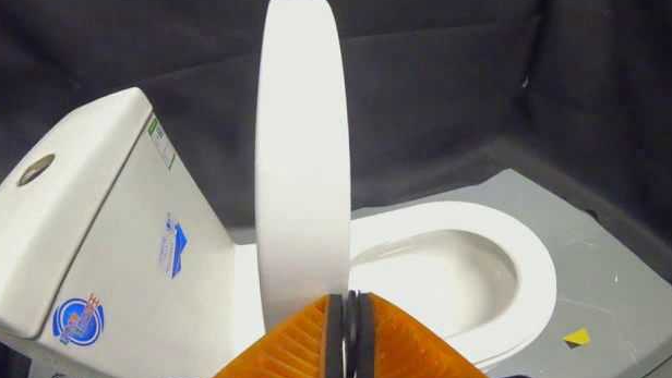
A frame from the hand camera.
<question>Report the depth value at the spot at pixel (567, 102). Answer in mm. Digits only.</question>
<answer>948</answer>
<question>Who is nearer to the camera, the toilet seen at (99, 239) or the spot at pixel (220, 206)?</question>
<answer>toilet seen at (99, 239)</answer>
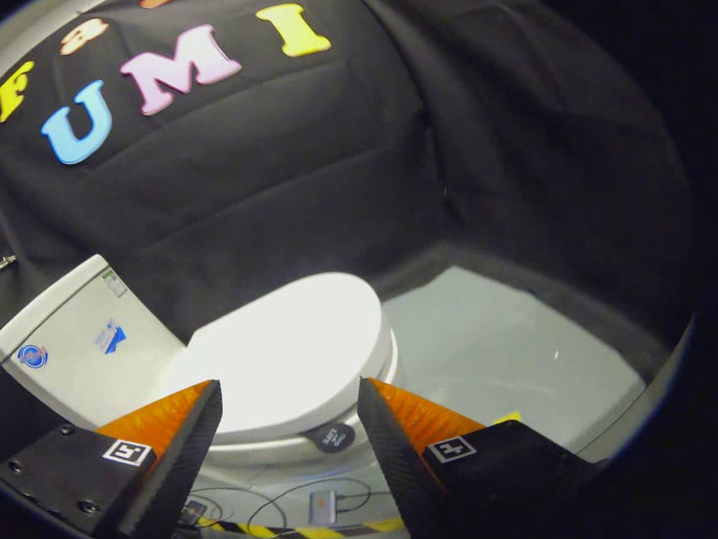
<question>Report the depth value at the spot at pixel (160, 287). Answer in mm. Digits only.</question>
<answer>851</answer>
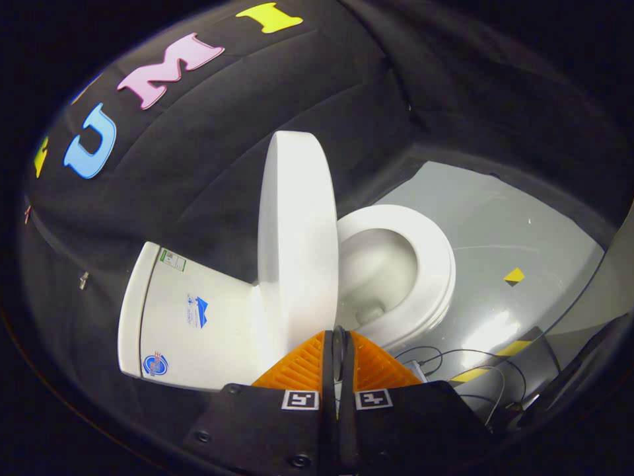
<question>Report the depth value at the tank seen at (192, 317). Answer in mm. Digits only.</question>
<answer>343</answer>
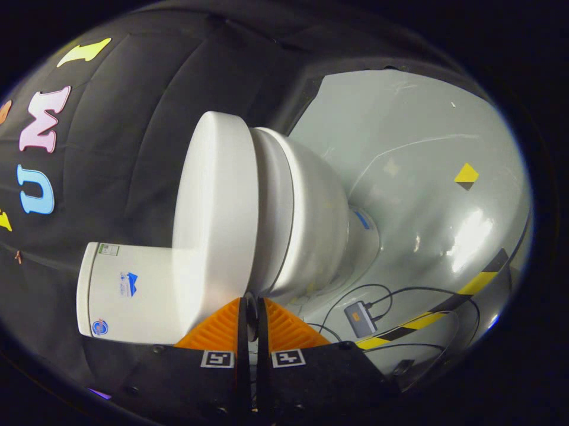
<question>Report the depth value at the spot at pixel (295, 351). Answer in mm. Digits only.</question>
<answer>64</answer>
